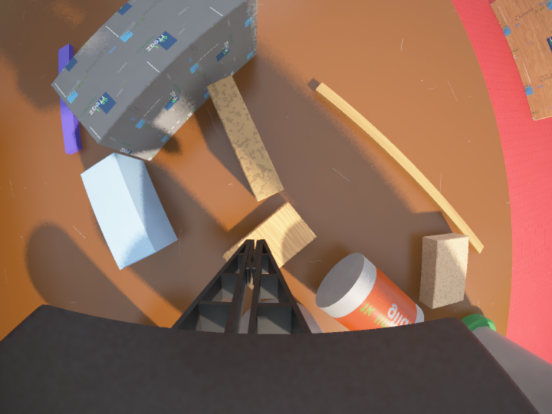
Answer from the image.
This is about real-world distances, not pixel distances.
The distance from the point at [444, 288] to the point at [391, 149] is 14.5 cm.
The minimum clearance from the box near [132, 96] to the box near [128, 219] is 0.5 cm.
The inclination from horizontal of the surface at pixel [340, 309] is 35°.
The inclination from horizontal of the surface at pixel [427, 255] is 90°.
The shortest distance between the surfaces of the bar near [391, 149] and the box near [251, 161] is 6.7 cm.
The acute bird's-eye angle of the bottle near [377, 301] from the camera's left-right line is 41°.
